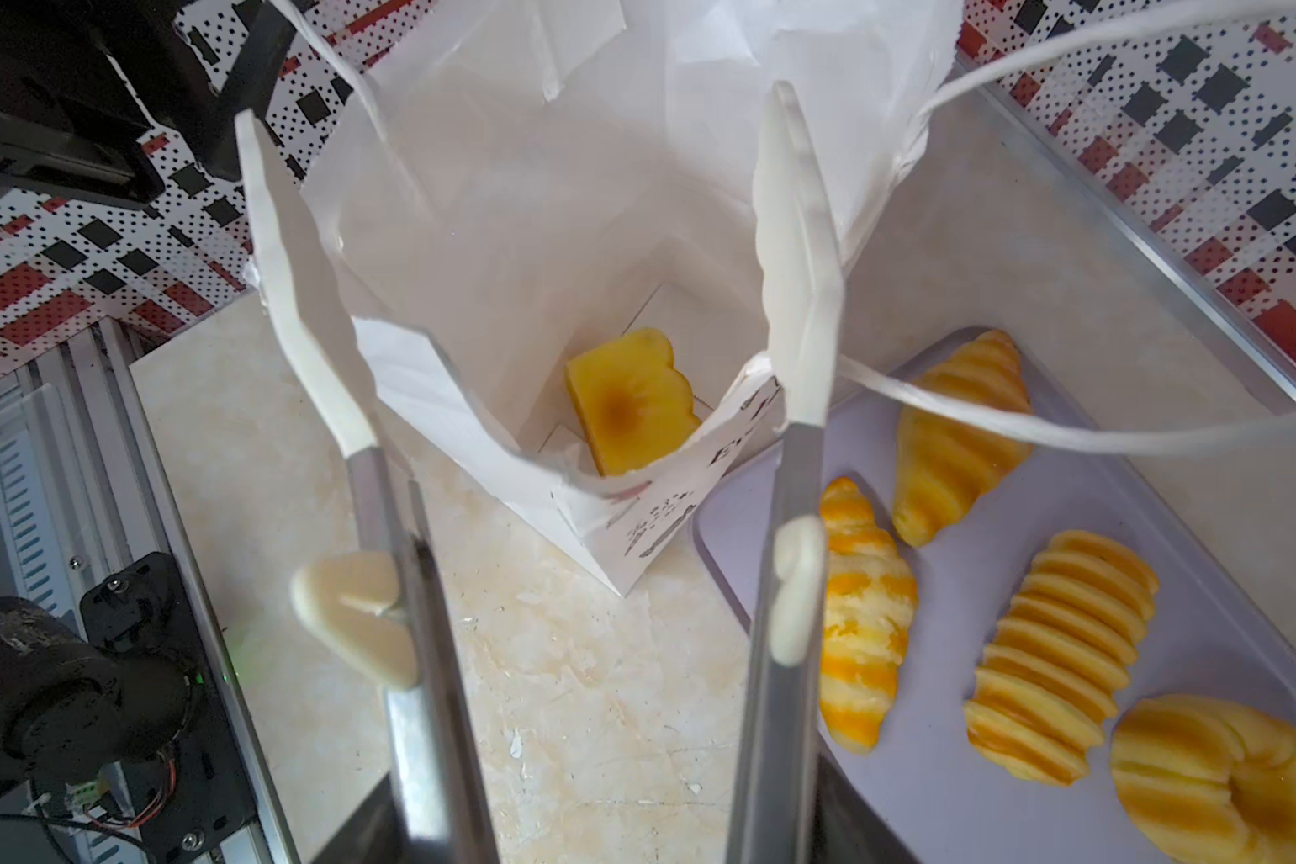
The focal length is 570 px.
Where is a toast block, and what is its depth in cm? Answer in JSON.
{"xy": [634, 401], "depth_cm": 35.9}
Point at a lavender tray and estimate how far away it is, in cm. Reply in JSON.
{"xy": [967, 823], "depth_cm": 33.8}
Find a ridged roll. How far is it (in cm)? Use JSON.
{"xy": [1060, 654], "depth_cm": 32.5}
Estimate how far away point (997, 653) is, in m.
0.34
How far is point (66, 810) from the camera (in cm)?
38.8
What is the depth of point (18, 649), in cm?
28.5
